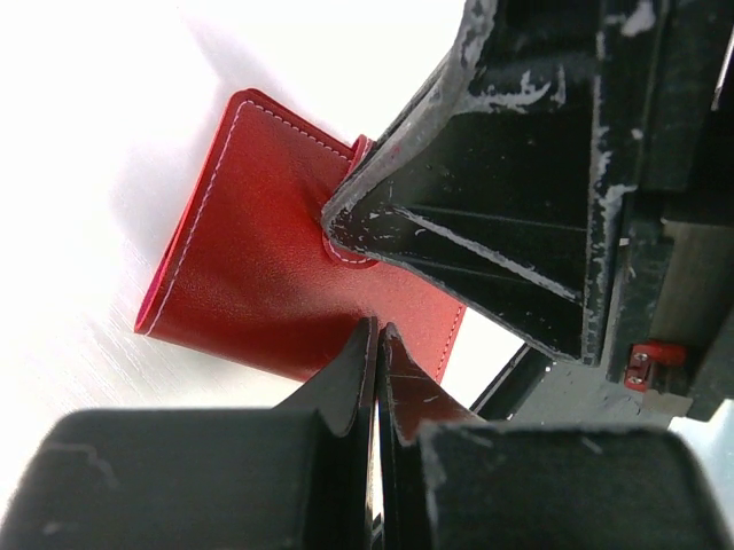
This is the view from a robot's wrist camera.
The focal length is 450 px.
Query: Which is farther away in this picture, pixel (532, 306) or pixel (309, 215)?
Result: Pixel (309, 215)
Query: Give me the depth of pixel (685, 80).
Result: Approximately 4.3 centimeters
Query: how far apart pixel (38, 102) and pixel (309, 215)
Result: Approximately 7.4 centimeters
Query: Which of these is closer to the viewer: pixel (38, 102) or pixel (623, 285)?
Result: Pixel (623, 285)
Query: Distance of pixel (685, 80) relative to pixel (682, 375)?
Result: Approximately 5.0 centimeters
